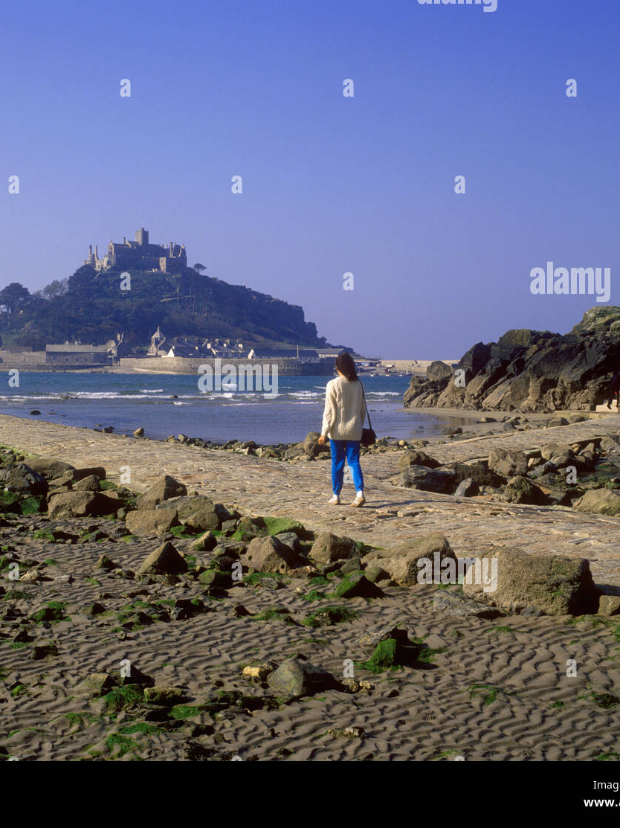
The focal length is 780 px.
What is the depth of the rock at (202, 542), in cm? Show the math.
Edges: (188, 544), (217, 544)
Physical size ≈ 29.3 cm
Size in the image = 217 − 188 = 29 px
Depth = focal length × physical size ÷ size in the image = 780 × 29.3 ÷ 29 = 788.1 cm
